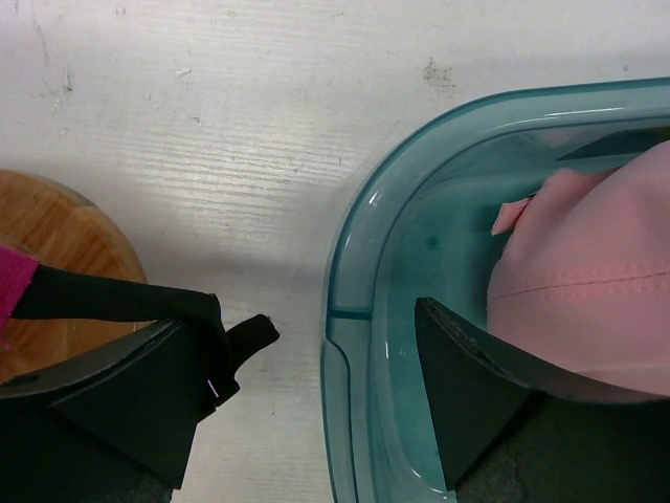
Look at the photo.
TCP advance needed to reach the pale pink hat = 1.0 centimetres
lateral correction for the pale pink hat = 9.9 centimetres right
